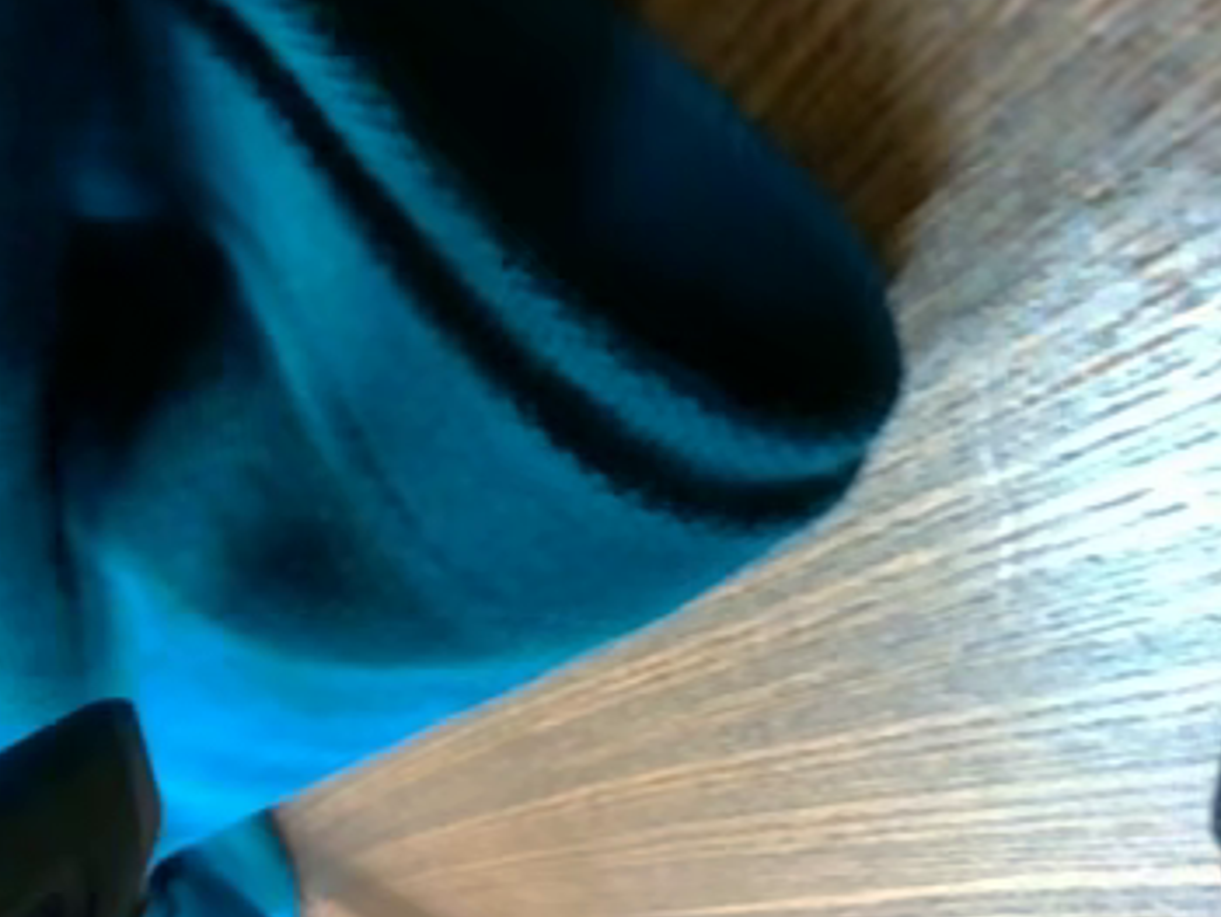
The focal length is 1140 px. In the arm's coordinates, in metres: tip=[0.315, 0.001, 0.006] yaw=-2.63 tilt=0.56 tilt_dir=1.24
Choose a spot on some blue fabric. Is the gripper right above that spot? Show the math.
Blue fabric: at (249, 329)
Going straight down, the gripper lands at: (815, 555)
Offset right in the picture ≈ -0.037 m
Offset up in the picture ≈ 0.034 m
Picture right, in the arm's axes = (cos(yaw), sin(yaw)) = (cos(-2.63), sin(-2.63)) = (-0.872, -0.490)
Picture up, in the arm's axes = (-sin(yaw), cos(yaw)) = (0.490, -0.872)
Move = offset right * picture right + offset up * picture up = -0.037 * (-0.872, -0.490) + 0.034 * (0.490, -0.872) = (0.049, -0.012) m
New position = tip + move = (0.315, 0.001) + (0.049, -0.012) = (0.364, -0.011) m
Distance to move = sqrt(0.049^2 + (-0.012)^2) = 0.050 m
Lined up (within 0.02 m)? 0.050 >= 0.02, so no
